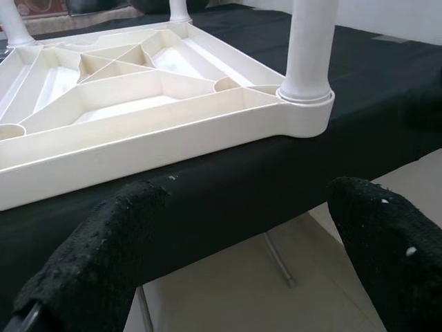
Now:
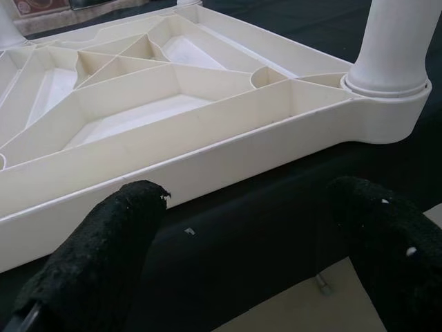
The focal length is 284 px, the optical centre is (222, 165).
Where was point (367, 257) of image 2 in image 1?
on the gripper
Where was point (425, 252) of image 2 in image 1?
on the gripper
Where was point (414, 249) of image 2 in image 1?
on the gripper
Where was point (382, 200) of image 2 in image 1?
on the gripper
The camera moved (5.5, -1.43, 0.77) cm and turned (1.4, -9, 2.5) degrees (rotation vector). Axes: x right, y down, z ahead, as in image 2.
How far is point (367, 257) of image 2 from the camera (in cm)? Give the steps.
In image 1: it moves with the camera, so can't triangulate
Depth ≈ 7.7 cm
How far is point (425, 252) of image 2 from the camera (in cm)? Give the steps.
In image 1: it moves with the camera, so can't triangulate
Depth ≈ 5.9 cm
